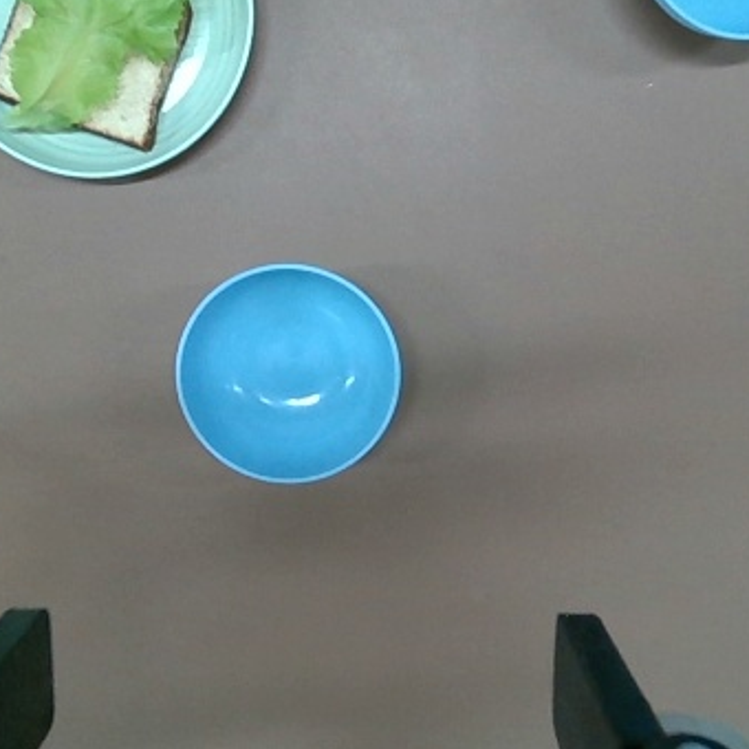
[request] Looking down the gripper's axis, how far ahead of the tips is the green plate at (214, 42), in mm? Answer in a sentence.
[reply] The fingertips would draw level with the green plate at (214, 42) after a forward move of 389 mm.
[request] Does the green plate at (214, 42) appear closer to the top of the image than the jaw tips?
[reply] Yes.
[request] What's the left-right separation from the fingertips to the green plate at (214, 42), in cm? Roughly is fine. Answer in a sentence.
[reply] Compared with the fingertips, the green plate at (214, 42) sits off to the side by 8 cm to the left.
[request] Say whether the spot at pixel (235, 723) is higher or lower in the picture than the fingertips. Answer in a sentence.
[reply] The spot at pixel (235, 723) is lower in the picture.
